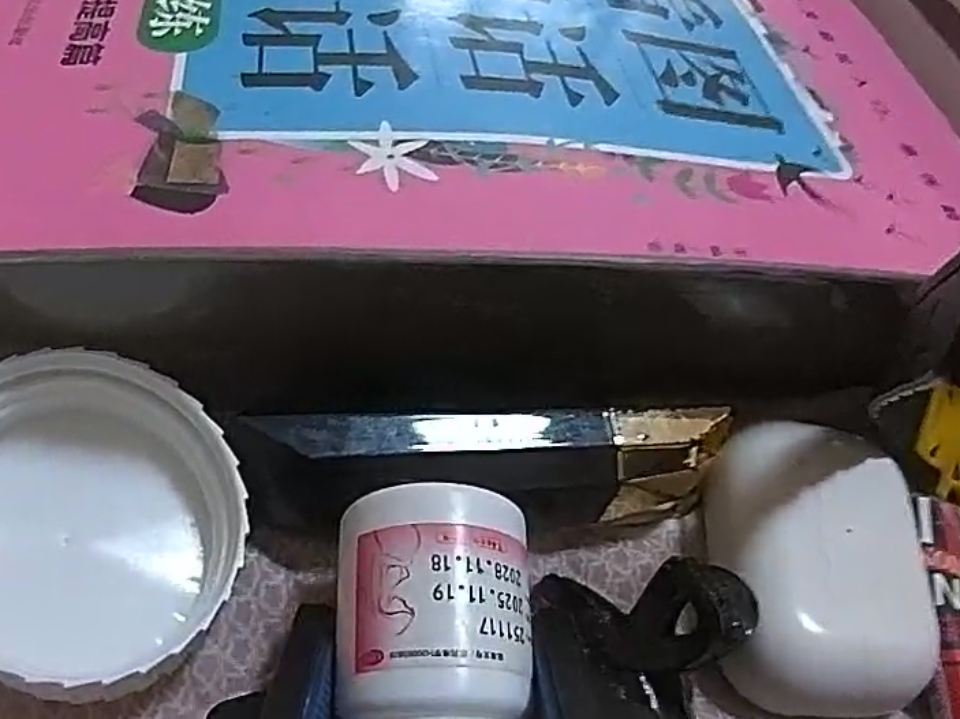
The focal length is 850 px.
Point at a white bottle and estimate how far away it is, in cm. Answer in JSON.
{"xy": [429, 564], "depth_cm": 10.6}
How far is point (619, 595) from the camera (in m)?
0.137
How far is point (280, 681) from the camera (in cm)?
10.0
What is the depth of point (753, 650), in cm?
12.6
